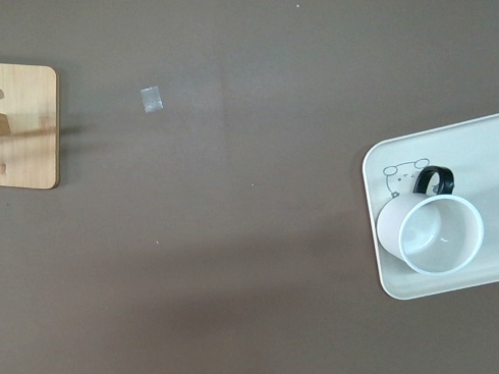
Q1. Which way must the camera pan, right or left, for the tray at (478, 148) to arrive at the middle of the frame?
(A) left (B) right
A1. (B)

Q2. To bring the tray at (478, 148) to the middle of the view, should the image content be dragged left or right?
(A) left (B) right
A2. (A)

